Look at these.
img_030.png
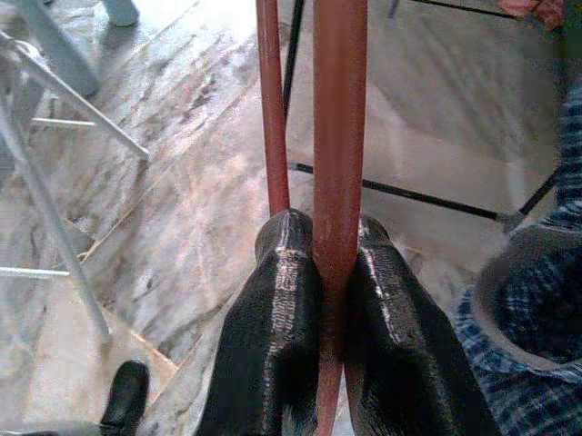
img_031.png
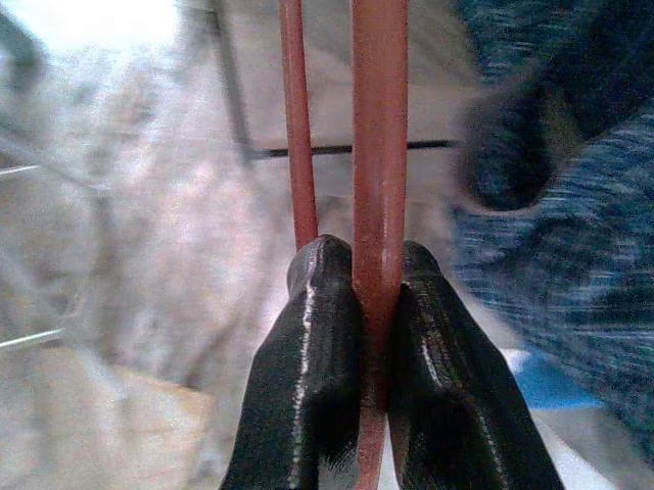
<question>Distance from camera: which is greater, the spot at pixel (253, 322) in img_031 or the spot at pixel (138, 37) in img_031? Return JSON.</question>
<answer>{"value": "spot at pixel (138, 37) in img_031"}</answer>
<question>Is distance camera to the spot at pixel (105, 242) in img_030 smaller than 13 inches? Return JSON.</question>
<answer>{"value": false}</answer>
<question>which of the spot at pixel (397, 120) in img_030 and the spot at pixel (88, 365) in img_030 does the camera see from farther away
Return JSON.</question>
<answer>{"value": "spot at pixel (397, 120) in img_030"}</answer>
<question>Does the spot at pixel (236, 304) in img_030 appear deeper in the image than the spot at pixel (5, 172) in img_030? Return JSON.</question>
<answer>{"value": false}</answer>
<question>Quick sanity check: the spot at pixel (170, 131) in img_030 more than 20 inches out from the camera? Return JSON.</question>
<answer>{"value": true}</answer>
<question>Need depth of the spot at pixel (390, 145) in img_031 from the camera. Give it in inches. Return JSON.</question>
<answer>{"value_in": 2.5}</answer>
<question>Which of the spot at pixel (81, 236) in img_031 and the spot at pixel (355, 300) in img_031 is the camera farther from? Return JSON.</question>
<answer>{"value": "spot at pixel (81, 236) in img_031"}</answer>
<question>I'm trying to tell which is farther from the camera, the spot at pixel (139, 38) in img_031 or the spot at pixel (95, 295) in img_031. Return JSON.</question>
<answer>{"value": "spot at pixel (139, 38) in img_031"}</answer>
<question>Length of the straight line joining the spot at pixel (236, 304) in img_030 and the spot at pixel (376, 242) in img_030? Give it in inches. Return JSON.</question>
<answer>{"value_in": 1.2}</answer>
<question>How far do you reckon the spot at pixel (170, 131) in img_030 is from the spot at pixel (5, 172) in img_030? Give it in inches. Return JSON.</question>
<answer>{"value_in": 18.1}</answer>
